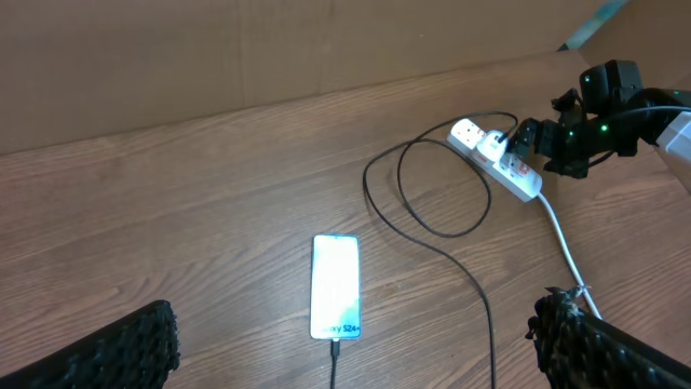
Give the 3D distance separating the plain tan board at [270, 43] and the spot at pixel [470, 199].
449 millimetres
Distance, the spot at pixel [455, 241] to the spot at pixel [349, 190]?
209 millimetres
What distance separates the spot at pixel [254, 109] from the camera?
660 millimetres
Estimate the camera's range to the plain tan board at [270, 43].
549 millimetres
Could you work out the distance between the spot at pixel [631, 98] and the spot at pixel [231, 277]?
627 millimetres
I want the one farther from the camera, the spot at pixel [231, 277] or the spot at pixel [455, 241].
the spot at pixel [455, 241]
